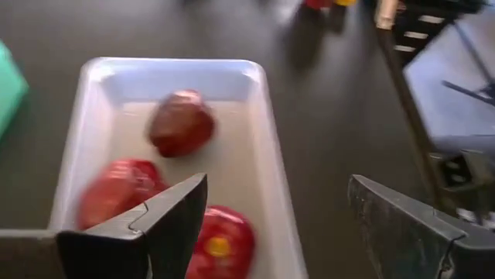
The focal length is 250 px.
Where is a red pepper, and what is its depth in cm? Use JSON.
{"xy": [128, 182], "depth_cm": 19.2}
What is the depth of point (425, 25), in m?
0.60
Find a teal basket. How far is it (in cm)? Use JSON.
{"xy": [12, 82], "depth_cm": 28.1}
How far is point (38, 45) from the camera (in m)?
0.33
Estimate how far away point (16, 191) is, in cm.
24.4
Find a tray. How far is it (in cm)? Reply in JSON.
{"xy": [124, 84], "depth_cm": 28.4}
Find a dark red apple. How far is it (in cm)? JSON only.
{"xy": [181, 130], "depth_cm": 24.1}
